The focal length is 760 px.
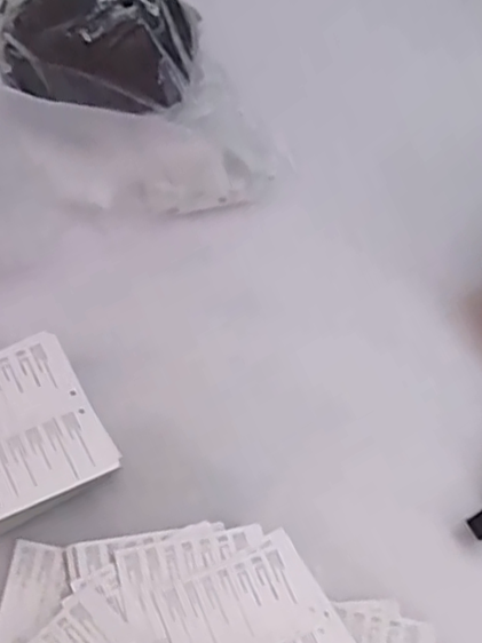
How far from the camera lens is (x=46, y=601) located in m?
0.408

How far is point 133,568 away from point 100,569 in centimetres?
1.9

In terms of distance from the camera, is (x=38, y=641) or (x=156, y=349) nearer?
(x=38, y=641)

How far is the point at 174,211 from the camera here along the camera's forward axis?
552 millimetres

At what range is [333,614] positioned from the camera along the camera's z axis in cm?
43.4

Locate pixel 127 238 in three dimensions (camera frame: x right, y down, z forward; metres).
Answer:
(-0.081, -0.057, 0.538)

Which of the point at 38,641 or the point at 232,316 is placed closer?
the point at 38,641

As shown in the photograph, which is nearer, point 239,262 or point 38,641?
point 38,641

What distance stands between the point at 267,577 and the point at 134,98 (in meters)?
0.346

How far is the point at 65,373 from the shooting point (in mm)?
459

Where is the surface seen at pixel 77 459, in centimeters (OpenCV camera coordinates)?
(-9.7, 8.2, 43.5)

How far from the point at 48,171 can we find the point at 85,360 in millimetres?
128

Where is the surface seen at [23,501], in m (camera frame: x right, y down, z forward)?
(-0.123, 0.102, 0.409)

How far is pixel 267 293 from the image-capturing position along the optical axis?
0.550 meters

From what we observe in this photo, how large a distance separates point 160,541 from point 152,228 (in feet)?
0.738

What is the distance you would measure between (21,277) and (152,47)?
0.185 m

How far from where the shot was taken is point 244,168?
1.897 feet

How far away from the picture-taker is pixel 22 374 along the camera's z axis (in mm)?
457

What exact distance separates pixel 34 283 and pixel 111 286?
0.173 ft

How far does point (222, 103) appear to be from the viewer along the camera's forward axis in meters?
0.599

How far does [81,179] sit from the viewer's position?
0.520 m
